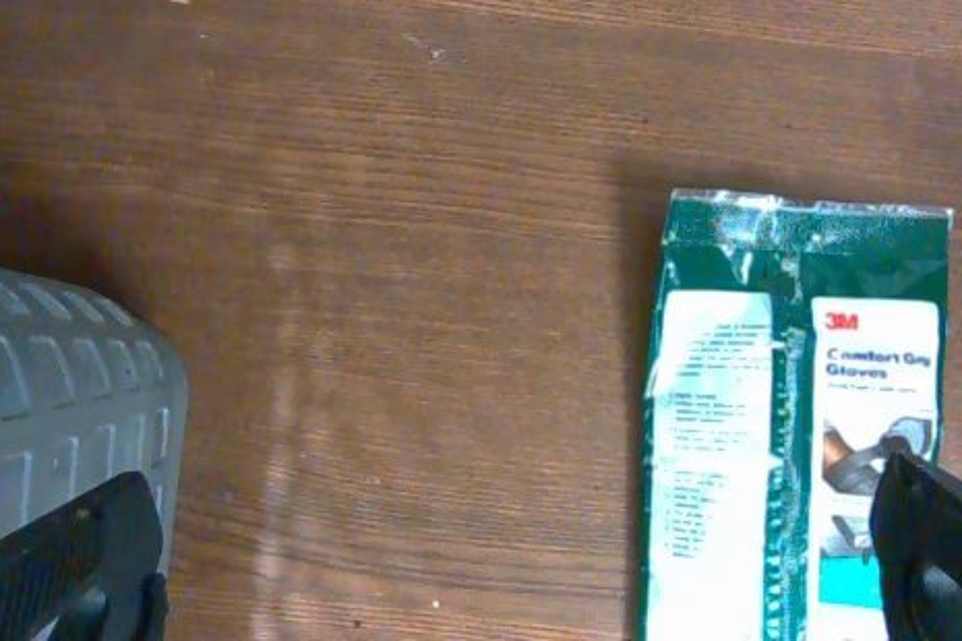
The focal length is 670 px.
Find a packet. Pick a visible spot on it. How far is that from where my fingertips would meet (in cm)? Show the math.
Where the fingertips would meet: at (492, 507), depth ≈ 9.5 cm
Packet: at (803, 286), depth ≈ 30.1 cm
Ahead = object depth - fingertip depth = 30.1 - 9.5 = 20.6 cm
Right of the fingertips ≈ 13.8 cm
Down from the fingertips ≈ -2.6 cm
Distance = √(ahead² + right² + down²) = √(20.6² + 13.8² + (-2.6)²) = 24.9 cm
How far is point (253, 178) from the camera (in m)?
0.32
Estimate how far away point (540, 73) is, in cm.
32.1
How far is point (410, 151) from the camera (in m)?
0.32
